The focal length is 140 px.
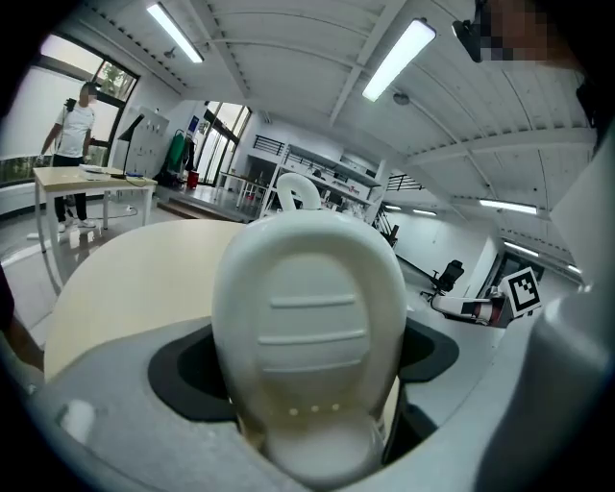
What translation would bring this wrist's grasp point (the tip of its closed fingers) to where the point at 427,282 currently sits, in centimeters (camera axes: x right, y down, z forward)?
(358.3, 120.6, 350.8)

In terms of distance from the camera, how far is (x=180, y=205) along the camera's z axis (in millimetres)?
2384

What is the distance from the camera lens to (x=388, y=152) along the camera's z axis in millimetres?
2598

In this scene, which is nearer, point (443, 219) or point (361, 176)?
point (361, 176)

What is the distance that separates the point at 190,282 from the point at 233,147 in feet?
25.06

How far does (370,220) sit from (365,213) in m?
0.32

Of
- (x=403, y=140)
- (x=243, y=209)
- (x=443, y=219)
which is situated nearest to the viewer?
(x=403, y=140)

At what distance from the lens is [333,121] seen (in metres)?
2.24

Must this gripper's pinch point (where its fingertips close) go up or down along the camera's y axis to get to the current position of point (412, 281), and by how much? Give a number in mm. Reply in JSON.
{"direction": "down", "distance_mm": 1085}

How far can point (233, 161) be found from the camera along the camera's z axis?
5.77 metres

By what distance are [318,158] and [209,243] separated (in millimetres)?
2463

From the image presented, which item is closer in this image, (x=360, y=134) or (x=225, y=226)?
(x=225, y=226)

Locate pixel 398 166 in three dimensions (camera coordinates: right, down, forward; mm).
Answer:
(1983, -1676, 2722)

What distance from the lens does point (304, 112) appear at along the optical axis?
7.536ft

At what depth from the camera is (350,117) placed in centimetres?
215.7

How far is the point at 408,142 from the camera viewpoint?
6.950 feet

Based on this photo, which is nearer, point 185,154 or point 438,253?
point 185,154

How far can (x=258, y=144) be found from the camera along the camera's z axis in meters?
5.79

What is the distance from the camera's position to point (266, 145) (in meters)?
5.83

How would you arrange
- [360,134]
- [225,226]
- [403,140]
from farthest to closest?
[360,134] → [403,140] → [225,226]

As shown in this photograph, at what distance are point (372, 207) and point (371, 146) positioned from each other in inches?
51.13

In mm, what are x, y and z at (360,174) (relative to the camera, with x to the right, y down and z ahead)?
(904, -1184, 2332)

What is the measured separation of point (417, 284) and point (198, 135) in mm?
8165

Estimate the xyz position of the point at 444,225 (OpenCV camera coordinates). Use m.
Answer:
(4.538, -0.553, 3.810)

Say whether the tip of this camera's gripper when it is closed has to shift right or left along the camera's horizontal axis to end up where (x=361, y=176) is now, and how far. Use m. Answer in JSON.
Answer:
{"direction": "right", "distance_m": 0.948}

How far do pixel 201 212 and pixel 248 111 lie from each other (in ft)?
19.19

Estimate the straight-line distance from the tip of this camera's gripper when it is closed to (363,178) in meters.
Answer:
2.85
